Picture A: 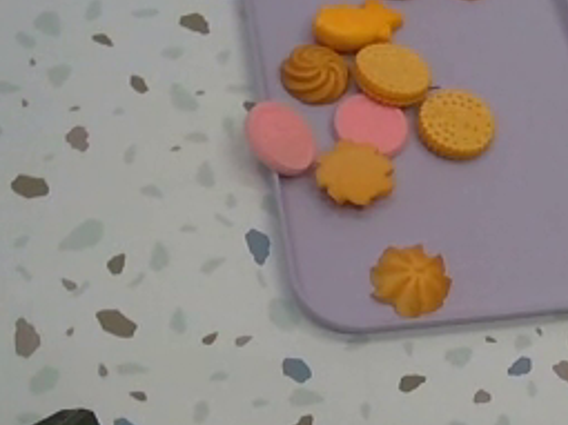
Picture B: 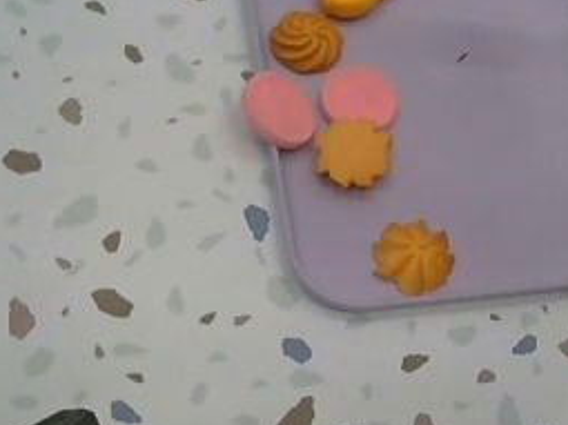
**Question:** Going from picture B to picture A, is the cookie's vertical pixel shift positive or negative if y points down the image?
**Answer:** negative

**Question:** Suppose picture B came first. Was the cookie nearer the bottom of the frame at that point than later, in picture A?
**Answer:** yes

